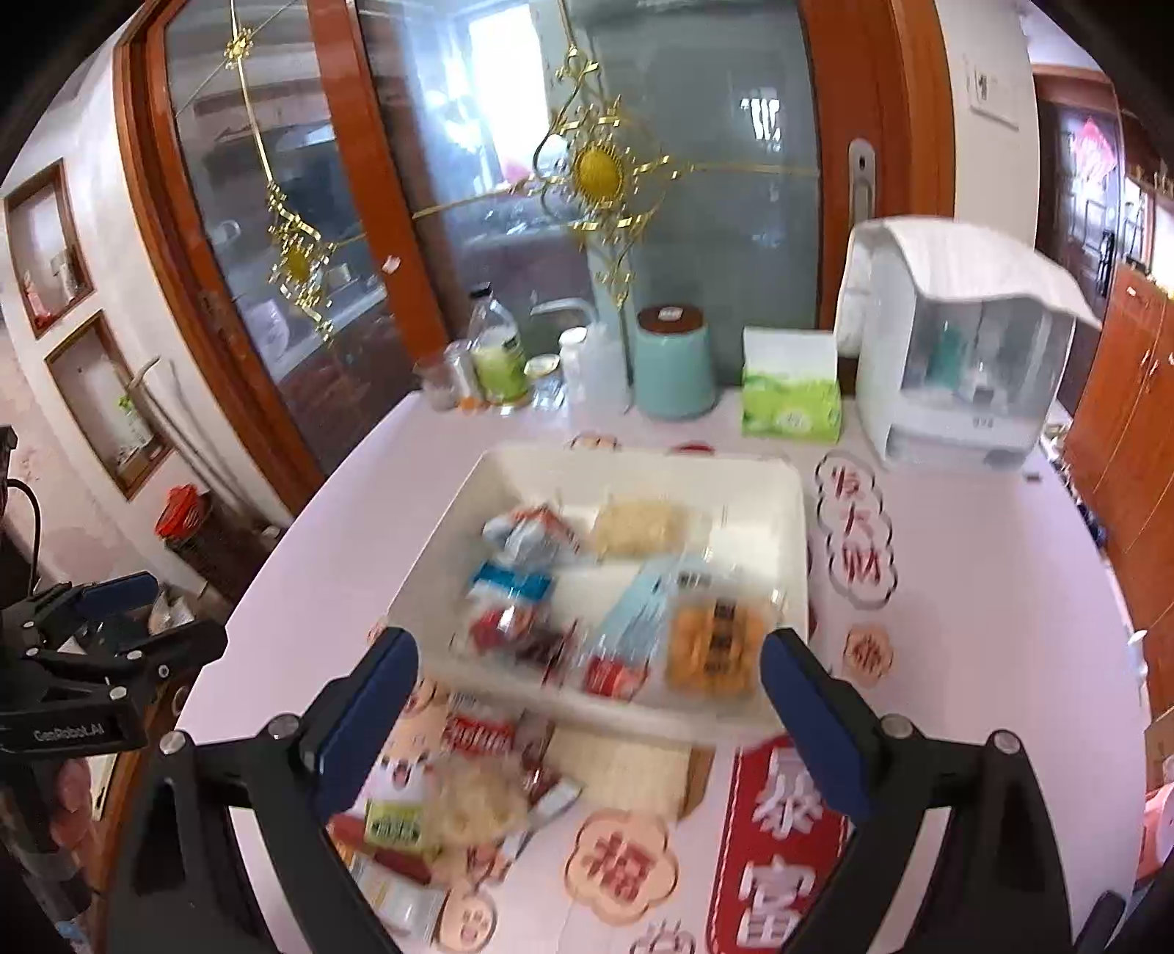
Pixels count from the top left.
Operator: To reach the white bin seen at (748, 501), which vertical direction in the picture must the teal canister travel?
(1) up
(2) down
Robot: 2
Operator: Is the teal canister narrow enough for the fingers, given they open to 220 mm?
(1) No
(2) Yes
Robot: 2
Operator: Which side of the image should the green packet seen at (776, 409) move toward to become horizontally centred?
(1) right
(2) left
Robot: 2
